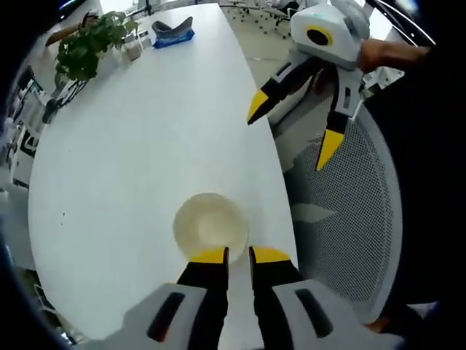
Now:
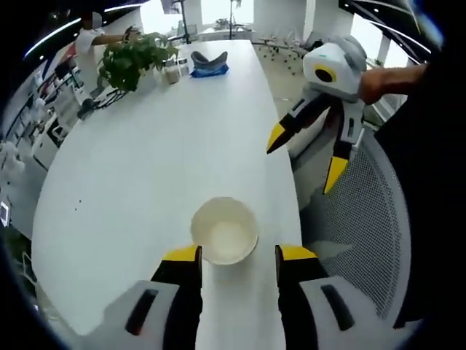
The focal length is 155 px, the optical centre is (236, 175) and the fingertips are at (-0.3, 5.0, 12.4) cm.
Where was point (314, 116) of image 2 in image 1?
[301, 81]
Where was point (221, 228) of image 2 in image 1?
[207, 223]
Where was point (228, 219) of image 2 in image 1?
[214, 214]
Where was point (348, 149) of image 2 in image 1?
[344, 122]
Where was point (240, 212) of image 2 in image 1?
[225, 206]
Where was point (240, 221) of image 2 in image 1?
[227, 214]
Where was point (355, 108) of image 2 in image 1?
[352, 76]
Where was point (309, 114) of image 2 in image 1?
[296, 80]
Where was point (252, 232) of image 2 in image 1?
[242, 224]
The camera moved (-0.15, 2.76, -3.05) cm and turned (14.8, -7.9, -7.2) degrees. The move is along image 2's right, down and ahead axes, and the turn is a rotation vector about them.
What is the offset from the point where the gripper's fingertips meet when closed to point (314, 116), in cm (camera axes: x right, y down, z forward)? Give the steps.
Match in image 1: (301, 81)
Lens distortion: too large to triangulate
Depth ≈ 21.7 cm
Right of the camera ≈ 12.7 cm
Down from the camera ≈ -9.6 cm
Offset = (right, down, depth) - fingertips = (12.7, -9.6, 21.7) - (-0.3, 5.0, 12.4) = (13.0, -14.6, 9.3) cm
Between the fingers? no
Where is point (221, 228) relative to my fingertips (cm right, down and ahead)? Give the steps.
Match in image 1: (207, 223)
Lens distortion: small
Corrected for the turn = (207, 223) rotated by (-14.8, 7.9, 7.2) degrees = (218, 267)
Disparity in y = 267 - 228 = 39 px
Pixels from centre = 267 - 175 = 92 px
Depth = (focal length · move down - pixels from centre · move ahead) / disparity = (155 · 2.76 - 92 · (-3.05)) / 39 = (427.8 - (-280.6)) / 39 = 708.4 / 39 = 18.2 cm
Right of the camera ≈ -1.9 cm
Down from the camera ≈ 6.6 cm
Offset = (right, down, depth) - fingertips = (-1.9, 6.6, 18.2) - (-0.3, 5.0, 12.4) = (-1.6, 1.6, 5.8) cm
Between the fingers? no
